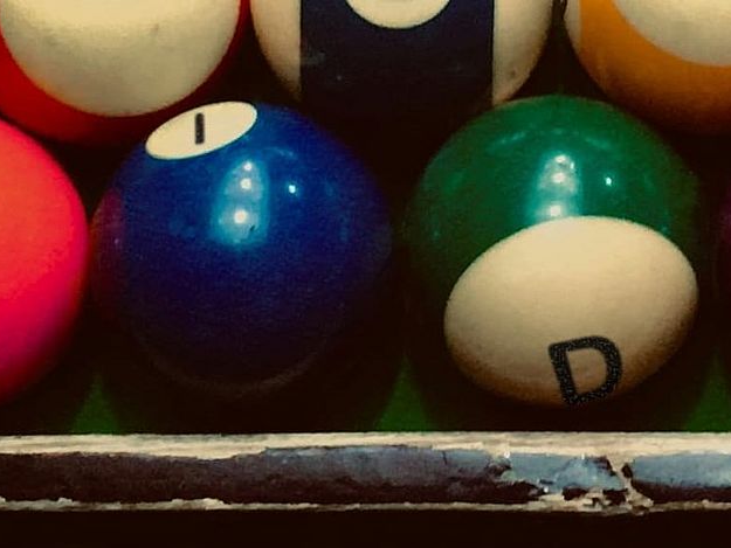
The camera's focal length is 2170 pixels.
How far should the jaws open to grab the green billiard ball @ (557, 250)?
Maybe 58 mm.

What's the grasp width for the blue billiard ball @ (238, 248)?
Just about 56 mm.

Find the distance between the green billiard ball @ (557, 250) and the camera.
Roughly 404 mm from the viewpoint.

